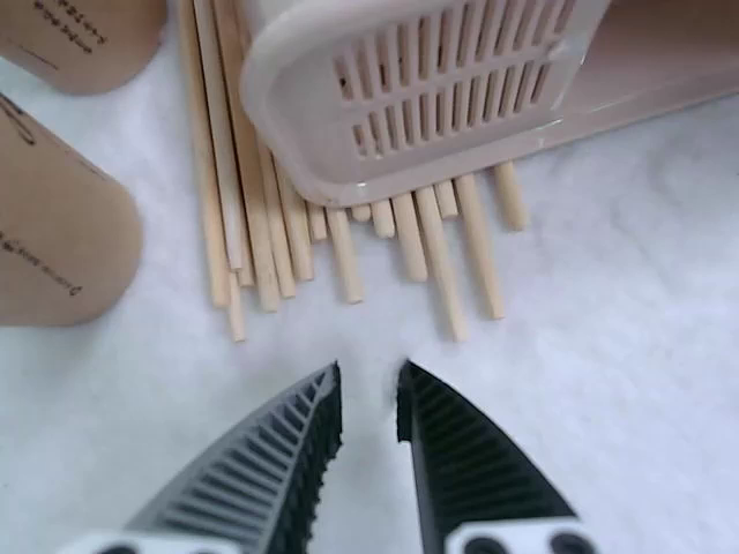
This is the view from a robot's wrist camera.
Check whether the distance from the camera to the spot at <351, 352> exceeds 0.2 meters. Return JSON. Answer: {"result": false}
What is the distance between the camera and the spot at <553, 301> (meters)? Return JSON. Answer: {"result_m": 0.143}
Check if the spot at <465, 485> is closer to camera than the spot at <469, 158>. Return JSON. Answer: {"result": true}
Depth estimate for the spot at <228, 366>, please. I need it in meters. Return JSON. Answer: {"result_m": 0.156}
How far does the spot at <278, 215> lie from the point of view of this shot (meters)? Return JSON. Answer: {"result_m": 0.153}
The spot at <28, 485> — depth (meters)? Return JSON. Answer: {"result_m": 0.161}
